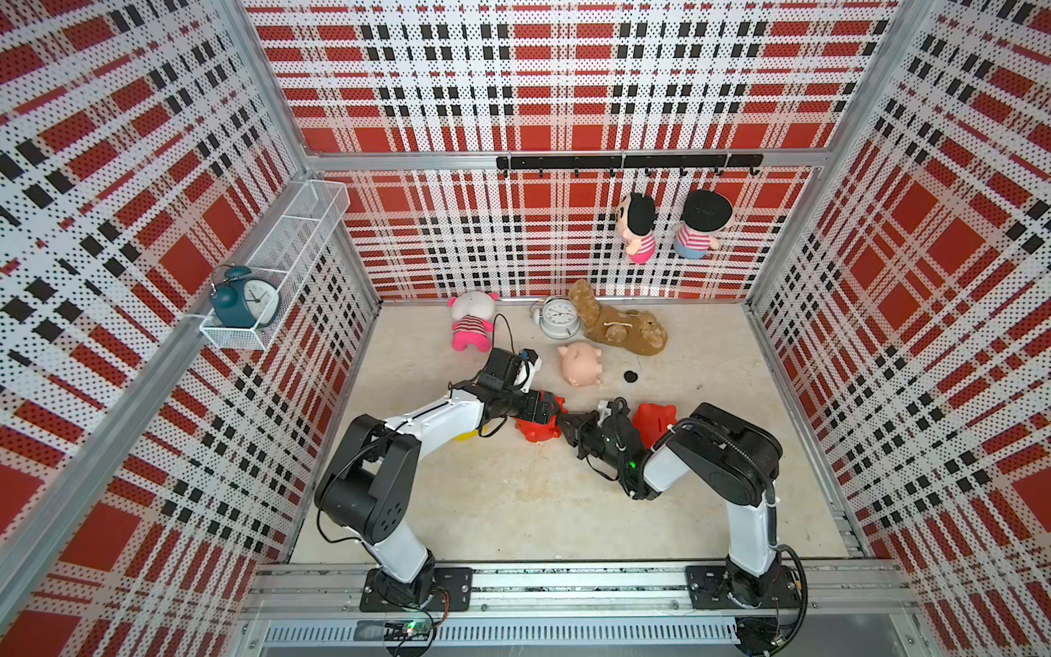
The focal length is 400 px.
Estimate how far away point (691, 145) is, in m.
0.91
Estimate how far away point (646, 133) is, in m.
0.89
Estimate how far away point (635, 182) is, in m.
0.99
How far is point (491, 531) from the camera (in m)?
0.82
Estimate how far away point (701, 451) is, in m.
0.54
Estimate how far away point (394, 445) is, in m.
0.48
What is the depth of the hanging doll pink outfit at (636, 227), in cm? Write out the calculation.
Actual size ~ 16.6 cm
Endpoints: (636, 192), (636, 262)
Apparent size = 262 - 192 = 70 px
Depth = focal length * actual size / apparent size = 400 * 16.6 / 70 = 94.9 cm
